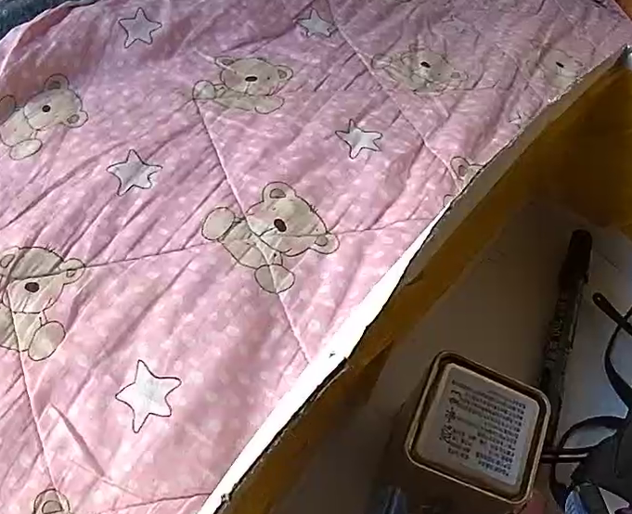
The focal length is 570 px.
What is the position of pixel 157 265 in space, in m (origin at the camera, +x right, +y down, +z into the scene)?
(-0.076, 0.002, 0.265)

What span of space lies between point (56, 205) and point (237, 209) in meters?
0.099

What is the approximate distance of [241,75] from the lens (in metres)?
0.358

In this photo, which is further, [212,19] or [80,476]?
[212,19]

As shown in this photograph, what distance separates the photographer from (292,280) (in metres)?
0.269

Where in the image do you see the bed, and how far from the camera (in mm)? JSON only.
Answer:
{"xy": [66, 207], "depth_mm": 278}

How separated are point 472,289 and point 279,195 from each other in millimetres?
111

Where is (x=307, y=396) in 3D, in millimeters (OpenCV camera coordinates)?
(-2, 28, 115)

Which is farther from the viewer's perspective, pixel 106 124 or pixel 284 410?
pixel 106 124

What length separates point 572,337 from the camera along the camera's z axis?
0.257 metres

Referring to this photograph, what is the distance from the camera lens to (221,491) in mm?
100

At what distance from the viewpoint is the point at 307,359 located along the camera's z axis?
246 millimetres

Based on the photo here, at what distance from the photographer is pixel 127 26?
13.84 inches

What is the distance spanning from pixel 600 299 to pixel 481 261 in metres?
0.070

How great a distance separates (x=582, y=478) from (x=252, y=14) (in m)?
0.358

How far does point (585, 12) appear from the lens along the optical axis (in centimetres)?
51.2

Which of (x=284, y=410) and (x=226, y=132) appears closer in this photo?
(x=284, y=410)

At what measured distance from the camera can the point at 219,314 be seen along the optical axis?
0.829 feet
